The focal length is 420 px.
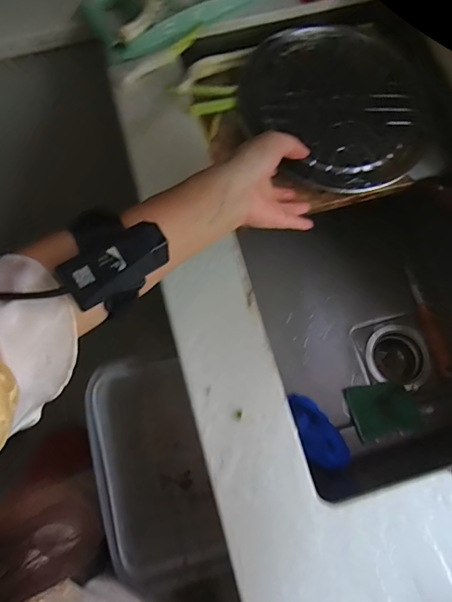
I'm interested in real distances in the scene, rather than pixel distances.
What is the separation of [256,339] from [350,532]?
7.96 inches

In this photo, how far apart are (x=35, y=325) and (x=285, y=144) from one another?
0.257 m

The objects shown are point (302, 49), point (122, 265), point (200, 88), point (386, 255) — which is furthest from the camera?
point (386, 255)

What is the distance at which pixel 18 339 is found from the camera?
0.261m

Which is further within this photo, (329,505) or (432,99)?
(432,99)

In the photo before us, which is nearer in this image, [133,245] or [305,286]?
[133,245]

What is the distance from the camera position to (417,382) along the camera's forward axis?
2.150 ft

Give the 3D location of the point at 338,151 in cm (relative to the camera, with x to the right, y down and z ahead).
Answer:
(15.2, -20.3, 56.1)

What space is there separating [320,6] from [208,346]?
513mm

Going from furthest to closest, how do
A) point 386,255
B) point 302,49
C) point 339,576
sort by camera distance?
point 386,255 → point 302,49 → point 339,576

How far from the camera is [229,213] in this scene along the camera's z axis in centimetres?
34.3

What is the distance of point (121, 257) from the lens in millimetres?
263

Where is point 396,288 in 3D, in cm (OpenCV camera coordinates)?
(28.6, -2.1, 69.6)

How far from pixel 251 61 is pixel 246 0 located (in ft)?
0.243

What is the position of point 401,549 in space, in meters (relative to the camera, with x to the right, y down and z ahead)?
(0.164, 0.233, 0.388)

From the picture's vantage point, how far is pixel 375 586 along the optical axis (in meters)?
0.379

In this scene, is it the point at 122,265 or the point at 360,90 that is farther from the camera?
the point at 360,90

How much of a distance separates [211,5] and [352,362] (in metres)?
0.552

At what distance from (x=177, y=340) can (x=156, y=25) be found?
1.359 ft

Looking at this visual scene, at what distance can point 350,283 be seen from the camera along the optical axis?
2.307 feet

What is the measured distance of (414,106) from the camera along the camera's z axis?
1.929ft

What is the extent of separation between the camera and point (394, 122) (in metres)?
0.581

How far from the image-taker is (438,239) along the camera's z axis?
683 mm
